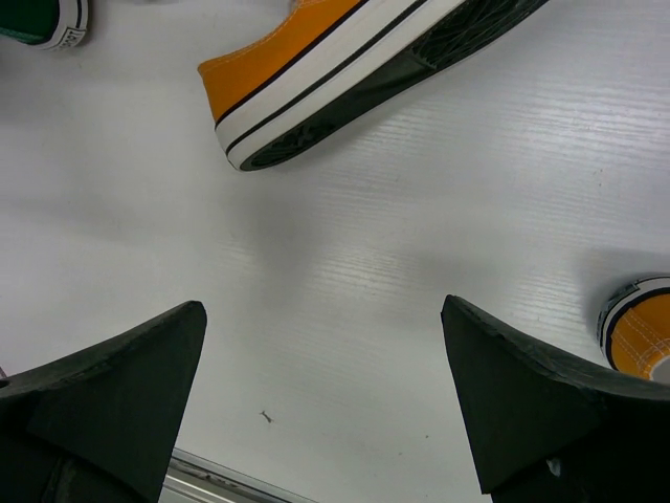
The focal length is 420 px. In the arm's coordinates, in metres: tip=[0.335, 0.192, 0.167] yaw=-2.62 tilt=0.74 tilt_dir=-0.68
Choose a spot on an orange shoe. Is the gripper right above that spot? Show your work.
Orange shoe: at (340, 57)
Where the gripper would land: (394, 244)
Error right in the picture ~ -0.011 m
Error up in the picture ~ 0.100 m
Picture right, in the arm's axes = (cos(yaw), sin(yaw)) = (cos(-2.62), sin(-2.62)) = (-0.867, -0.498)
Picture up, in the arm's axes = (-sin(yaw), cos(yaw)) = (0.498, -0.867)
Move = error right * picture right + error up * picture up = -0.011 * (-0.867, -0.498) + 0.100 * (0.498, -0.867) = (0.059, -0.081) m
Target = tip + move = (0.335, 0.192) + (0.059, -0.081) = (0.394, 0.111) m
Length of the move = sqrt(0.059**2 + (-0.081)**2) = 0.100 m
Lined up (within 0.02 m)? 0.100 >= 0.02, so no
